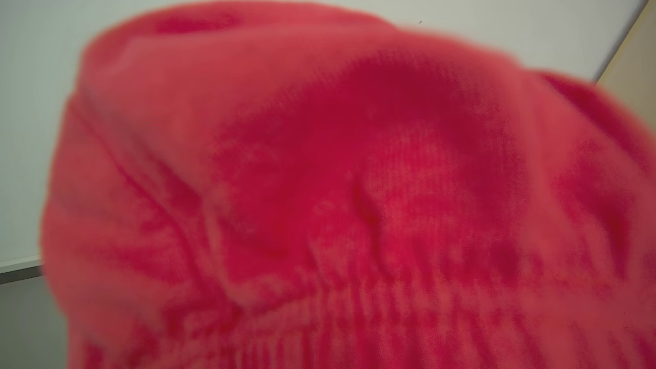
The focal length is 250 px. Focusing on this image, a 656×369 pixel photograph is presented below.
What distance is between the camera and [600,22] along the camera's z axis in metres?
0.47

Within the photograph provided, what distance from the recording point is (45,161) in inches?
17.23

